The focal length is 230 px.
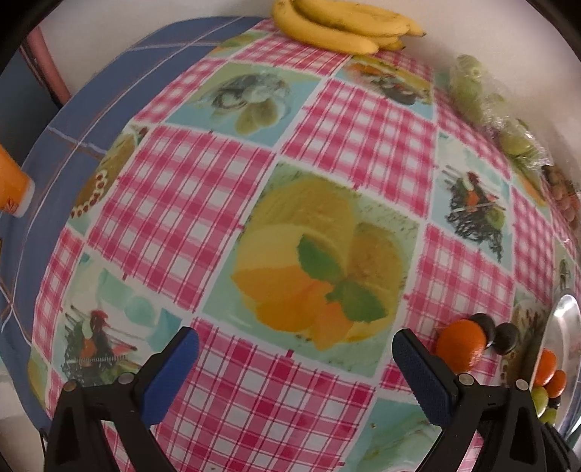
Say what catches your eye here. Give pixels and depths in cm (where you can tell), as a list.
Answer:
- tangerine [462,344]: 10.2 cm
- orange cup [2,176]

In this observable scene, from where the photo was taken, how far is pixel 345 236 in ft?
0.495

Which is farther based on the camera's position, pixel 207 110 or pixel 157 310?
pixel 207 110

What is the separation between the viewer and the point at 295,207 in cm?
15.6

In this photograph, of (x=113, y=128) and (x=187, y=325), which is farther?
(x=113, y=128)

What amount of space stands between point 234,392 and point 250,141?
179 millimetres

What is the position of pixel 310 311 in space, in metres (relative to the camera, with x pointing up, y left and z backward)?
(-0.045, -0.012, -0.134)

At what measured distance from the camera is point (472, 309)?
137 millimetres

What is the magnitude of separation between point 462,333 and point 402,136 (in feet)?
0.569

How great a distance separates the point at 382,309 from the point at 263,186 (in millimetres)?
115

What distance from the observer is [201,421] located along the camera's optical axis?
0.341 feet

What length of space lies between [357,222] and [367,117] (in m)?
0.113

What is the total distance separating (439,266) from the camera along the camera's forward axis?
14.8 centimetres

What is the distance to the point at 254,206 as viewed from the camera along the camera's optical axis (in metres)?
0.155

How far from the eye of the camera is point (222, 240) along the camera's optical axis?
14.6 cm

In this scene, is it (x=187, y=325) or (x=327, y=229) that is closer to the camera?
(x=187, y=325)

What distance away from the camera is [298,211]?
0.155 metres

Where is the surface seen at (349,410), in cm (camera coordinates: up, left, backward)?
(-10.8, -3.7, -11.2)
